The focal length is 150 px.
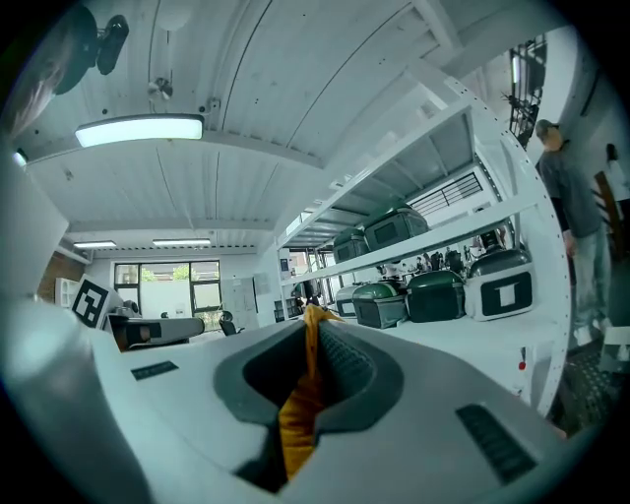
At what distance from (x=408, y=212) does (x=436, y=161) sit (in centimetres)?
39.5

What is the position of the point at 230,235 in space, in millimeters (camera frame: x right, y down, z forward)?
(-2199, -359, 3494)

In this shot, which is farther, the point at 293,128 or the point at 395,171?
the point at 293,128

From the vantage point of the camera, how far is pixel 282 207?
2.77 m

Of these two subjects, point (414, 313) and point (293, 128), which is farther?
point (293, 128)

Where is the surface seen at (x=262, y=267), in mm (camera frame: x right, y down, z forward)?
(-1717, 557, 4526)

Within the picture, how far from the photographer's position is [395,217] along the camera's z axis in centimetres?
68.2

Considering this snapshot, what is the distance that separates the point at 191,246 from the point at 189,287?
1203mm

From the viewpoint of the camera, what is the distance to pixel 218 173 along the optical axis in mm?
1583

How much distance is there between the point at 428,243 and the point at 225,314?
8.615 ft

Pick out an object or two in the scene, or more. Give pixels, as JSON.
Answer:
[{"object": "yellow fabric", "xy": [295, 413]}]

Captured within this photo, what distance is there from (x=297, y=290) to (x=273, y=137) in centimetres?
448.5

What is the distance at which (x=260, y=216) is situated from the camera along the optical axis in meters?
2.90

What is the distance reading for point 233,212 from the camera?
2536mm

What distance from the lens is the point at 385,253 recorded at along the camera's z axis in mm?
628

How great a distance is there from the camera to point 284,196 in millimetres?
2439

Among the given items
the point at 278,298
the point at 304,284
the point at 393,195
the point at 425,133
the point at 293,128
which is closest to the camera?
the point at 425,133

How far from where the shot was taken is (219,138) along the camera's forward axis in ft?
3.42
